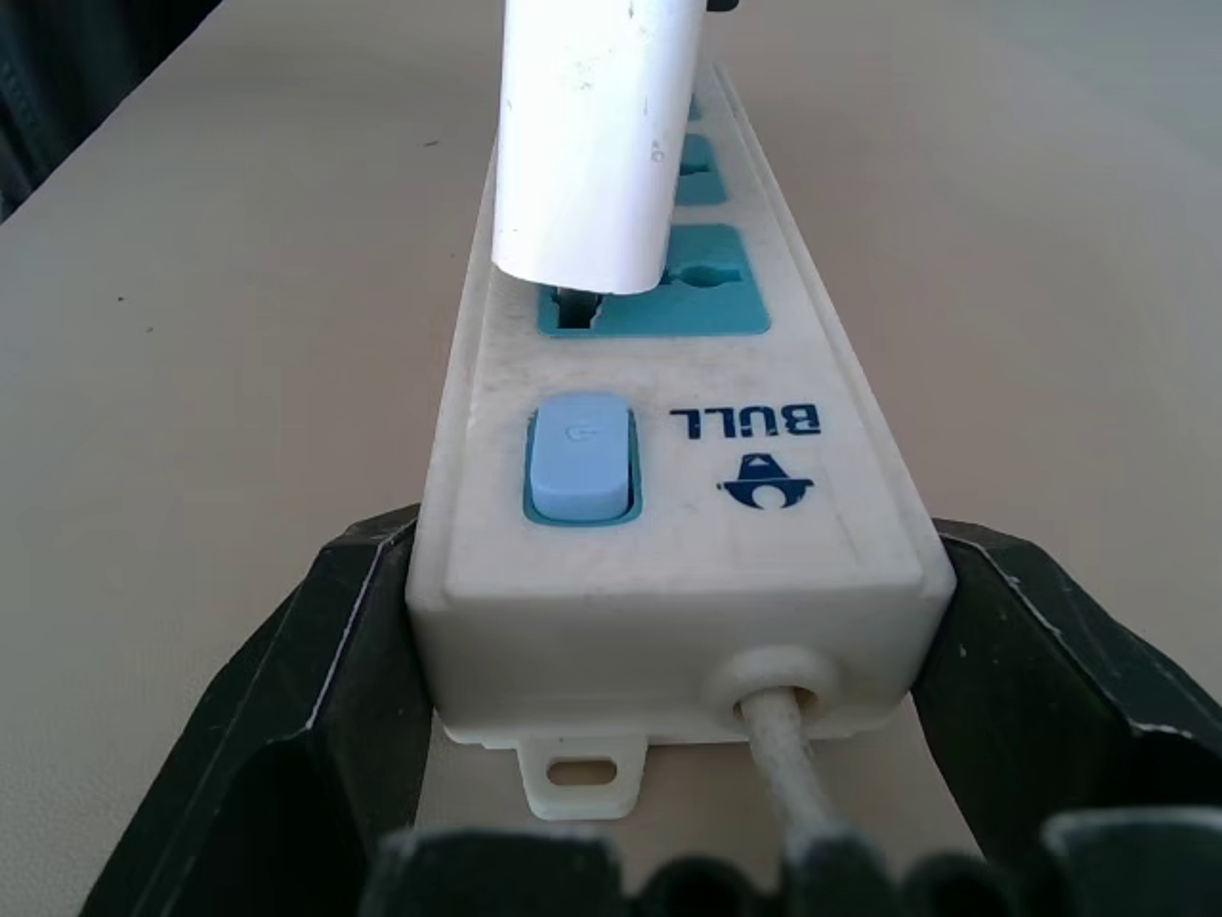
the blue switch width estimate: 1 centimetre
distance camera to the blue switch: 8 centimetres
